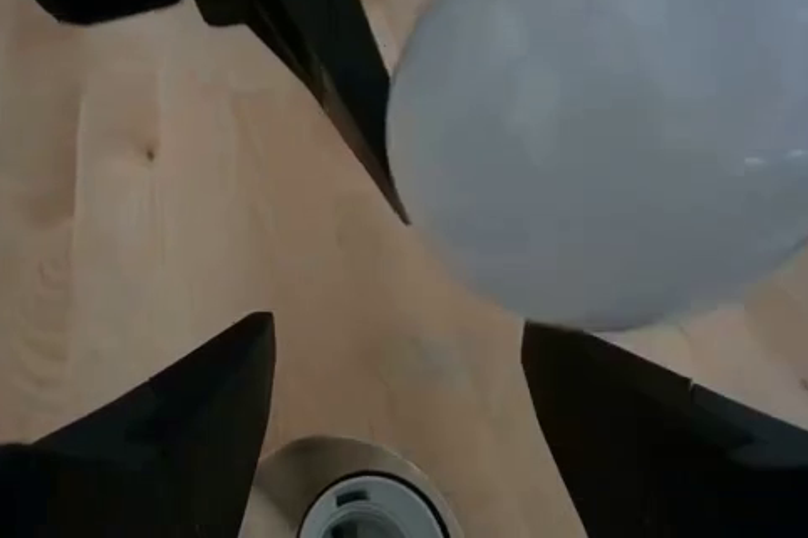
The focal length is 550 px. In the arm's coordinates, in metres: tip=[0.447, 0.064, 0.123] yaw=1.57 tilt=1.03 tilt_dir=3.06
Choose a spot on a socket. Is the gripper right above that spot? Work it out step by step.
Socket: at (351, 506)
Where the gripper would land: (326, 492)
Error right in the picture: about -0.001 m
Error up in the picture: about -0.021 m
Picture right, in the arm's axes = (cos(yaw), sin(yaw)) = (cos(1.57), sin(1.57)) = (0.001, 1.000)
Picture up, in the arm's axes = (-sin(yaw), cos(yaw)) = (-1.000, 0.001)
Move = error right * picture right + error up * picture up = -0.001 * (0.001, 1.000) + (-0.021) * (-1.000, 0.001) = (0.021, -0.001) m
New position = tip + move = (0.447, 0.064) + (0.021, -0.001) = (0.468, 0.063) m
Length of the move = sqrt(0.021^2 + (-0.001)^2) = 0.021 m
Lined up (within 0.02 m)? 0.021 >= 0.02, so no
